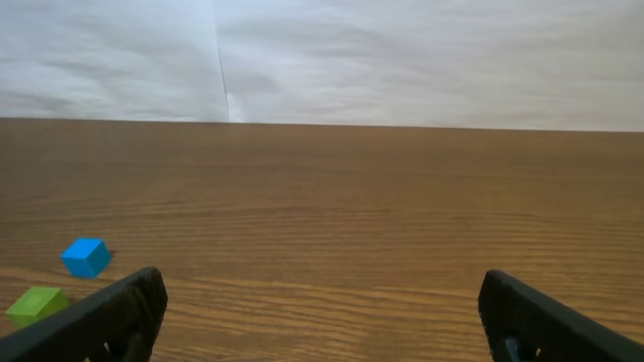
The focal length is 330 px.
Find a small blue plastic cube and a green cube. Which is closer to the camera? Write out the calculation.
Small blue plastic cube: pixel (86, 257), depth ≈ 31.1 cm
Green cube: pixel (43, 301), depth ≈ 26.5 cm
Comparison: 26.5 < 31.1
Closer: green cube
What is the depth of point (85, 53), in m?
0.601
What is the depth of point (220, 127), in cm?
63.1
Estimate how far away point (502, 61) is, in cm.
54.7
